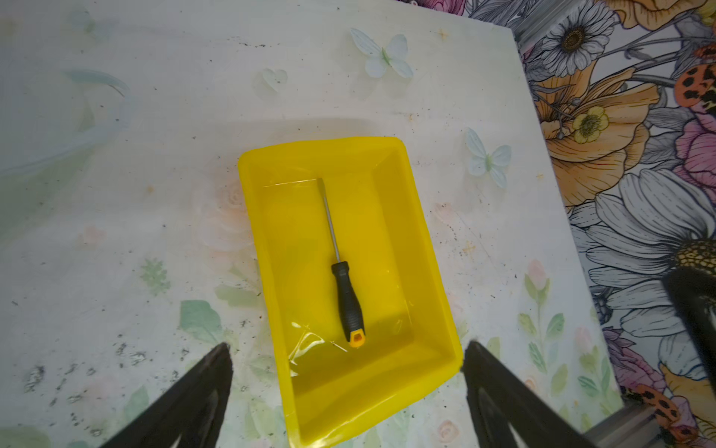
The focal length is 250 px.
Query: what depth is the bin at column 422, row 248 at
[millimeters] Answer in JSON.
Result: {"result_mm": 284}
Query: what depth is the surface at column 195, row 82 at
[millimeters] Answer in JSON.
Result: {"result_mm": 305}
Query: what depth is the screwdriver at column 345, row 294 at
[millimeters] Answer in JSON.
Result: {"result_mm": 286}
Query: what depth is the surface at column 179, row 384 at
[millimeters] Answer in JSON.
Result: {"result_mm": 72}
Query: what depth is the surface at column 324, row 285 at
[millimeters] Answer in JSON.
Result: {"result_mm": 300}
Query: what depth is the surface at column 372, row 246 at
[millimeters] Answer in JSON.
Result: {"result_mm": 330}
